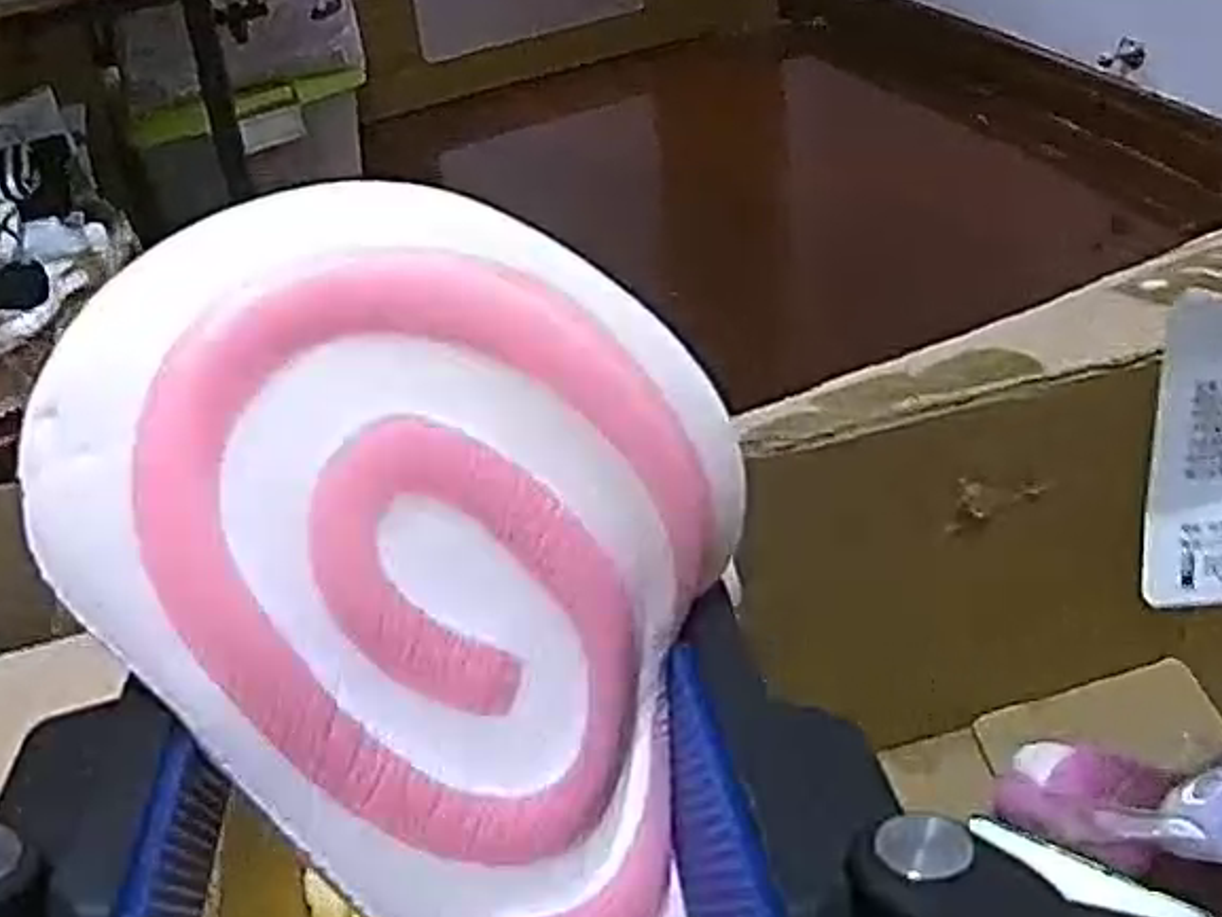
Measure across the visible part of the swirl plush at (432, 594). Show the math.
True size ≈ 5.0 cm
Opposite edges: (236, 786), (684, 350)
Size in pixels = √((684 - 236)² + (786 - 350)²) = 625 px
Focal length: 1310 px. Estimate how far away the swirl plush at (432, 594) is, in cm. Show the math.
Distance = focal length · true size / size in pixels = 1310 · 5.0 / 625 = 10.5 cm
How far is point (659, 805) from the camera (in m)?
0.096
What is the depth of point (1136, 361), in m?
0.274
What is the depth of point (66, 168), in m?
1.387
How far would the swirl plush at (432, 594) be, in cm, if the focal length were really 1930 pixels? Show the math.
Distance = focal length · true size / size in pixels = 1930 · 5.0 / 625 = 15.4 cm
